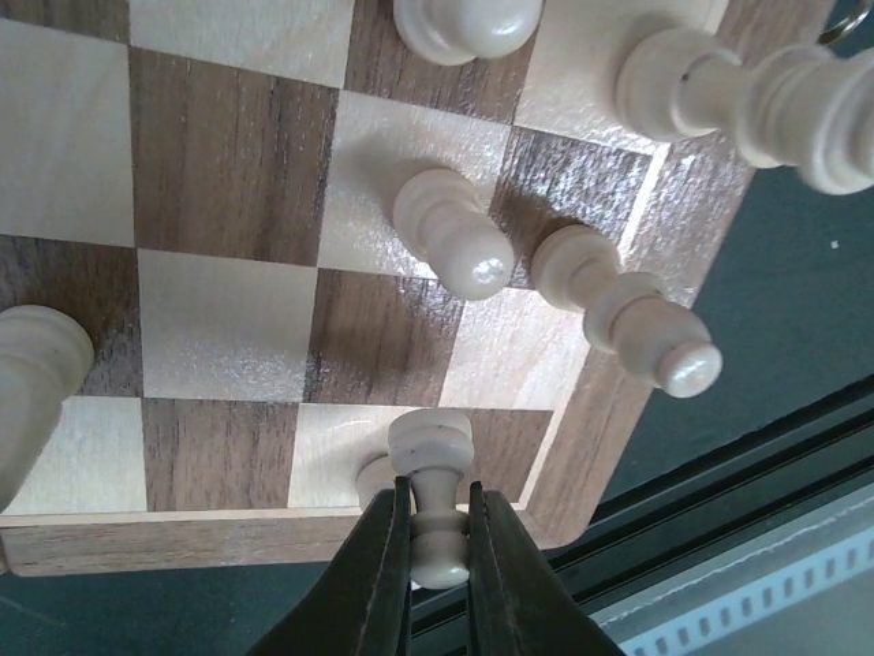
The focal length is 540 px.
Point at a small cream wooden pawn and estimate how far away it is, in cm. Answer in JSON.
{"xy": [660, 340], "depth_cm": 7.7}
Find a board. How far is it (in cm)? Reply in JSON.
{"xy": [208, 156], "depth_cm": 8.4}
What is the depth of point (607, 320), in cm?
8.6
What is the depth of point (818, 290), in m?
0.164
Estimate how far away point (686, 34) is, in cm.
8.7
